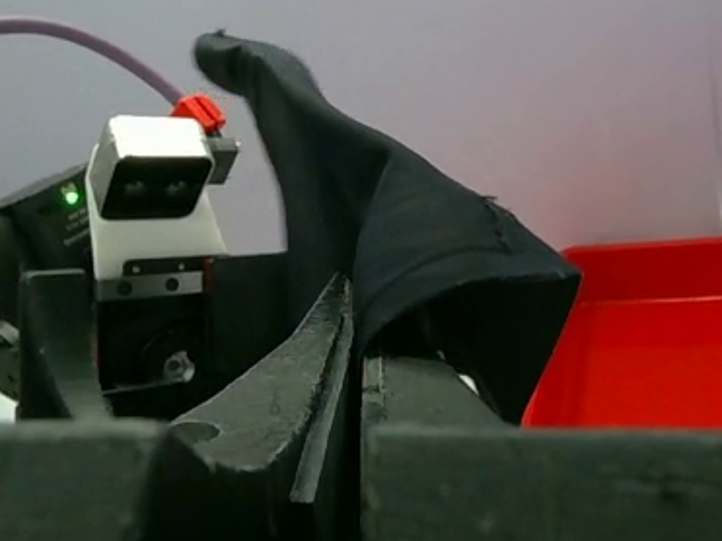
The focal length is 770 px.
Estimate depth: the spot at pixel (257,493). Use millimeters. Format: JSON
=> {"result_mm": 47}
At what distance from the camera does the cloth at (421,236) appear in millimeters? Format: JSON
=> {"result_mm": 127}
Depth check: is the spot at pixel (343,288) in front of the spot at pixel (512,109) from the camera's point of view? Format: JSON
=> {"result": true}
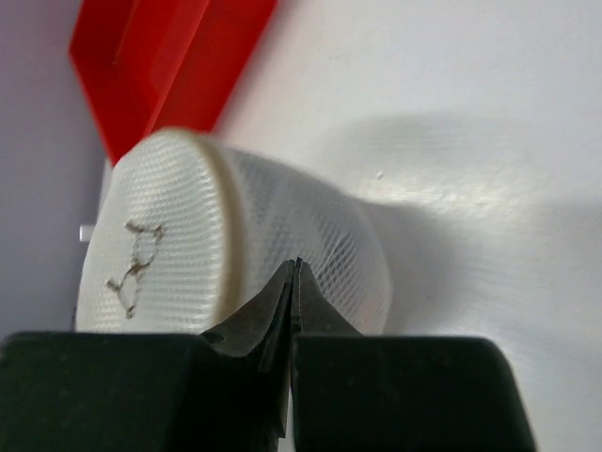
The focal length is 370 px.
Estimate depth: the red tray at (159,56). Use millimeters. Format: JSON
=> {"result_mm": 585}
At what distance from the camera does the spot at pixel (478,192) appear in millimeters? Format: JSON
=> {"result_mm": 241}
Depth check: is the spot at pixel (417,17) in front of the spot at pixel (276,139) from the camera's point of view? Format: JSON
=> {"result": true}
